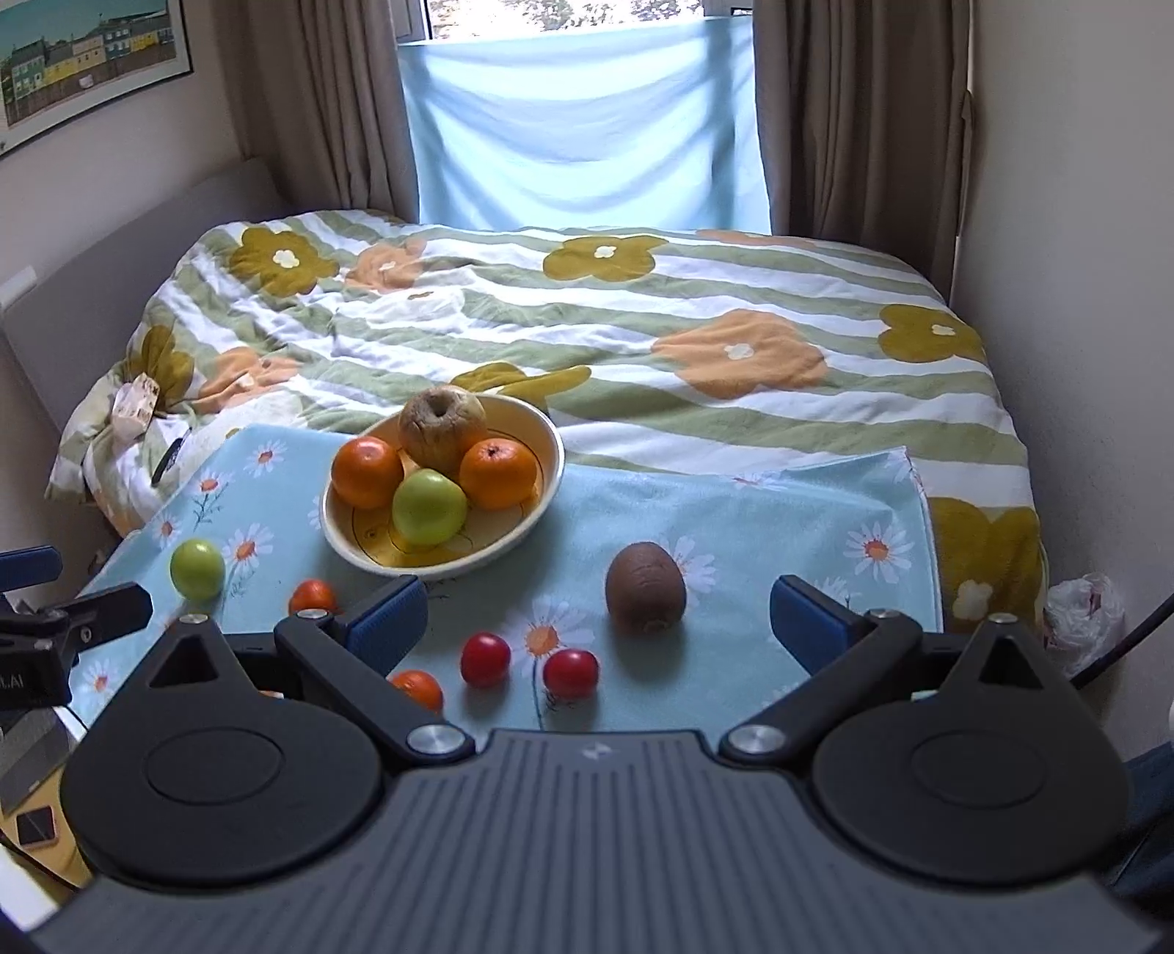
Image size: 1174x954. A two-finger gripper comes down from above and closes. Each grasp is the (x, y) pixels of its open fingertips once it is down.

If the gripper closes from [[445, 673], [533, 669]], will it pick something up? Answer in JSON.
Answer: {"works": true}

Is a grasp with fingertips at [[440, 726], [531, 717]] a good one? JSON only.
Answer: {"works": false, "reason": "misses"}

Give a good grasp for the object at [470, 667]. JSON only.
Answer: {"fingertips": [[449, 688], [527, 647]]}

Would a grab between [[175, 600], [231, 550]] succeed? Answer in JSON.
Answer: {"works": true}

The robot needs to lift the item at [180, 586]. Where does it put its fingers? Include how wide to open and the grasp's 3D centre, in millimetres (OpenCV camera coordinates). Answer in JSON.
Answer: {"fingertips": [[184, 613], [222, 542]], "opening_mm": 77, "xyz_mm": [-324, 105, 361]}

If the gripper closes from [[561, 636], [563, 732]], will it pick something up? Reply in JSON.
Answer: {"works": true}

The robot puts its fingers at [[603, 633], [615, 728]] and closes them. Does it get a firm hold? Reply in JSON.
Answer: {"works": false, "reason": "slips"}

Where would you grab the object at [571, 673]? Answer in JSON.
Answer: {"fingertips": [[528, 681], [617, 680]]}

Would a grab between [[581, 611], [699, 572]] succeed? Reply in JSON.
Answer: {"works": true}

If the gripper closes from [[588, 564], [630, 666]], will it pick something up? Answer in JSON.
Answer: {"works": false, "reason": "slips"}

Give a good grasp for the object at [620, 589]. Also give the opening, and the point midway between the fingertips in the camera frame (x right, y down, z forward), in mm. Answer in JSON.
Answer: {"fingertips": [[591, 611], [694, 582]], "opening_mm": 69, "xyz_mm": [32, 93, 339]}

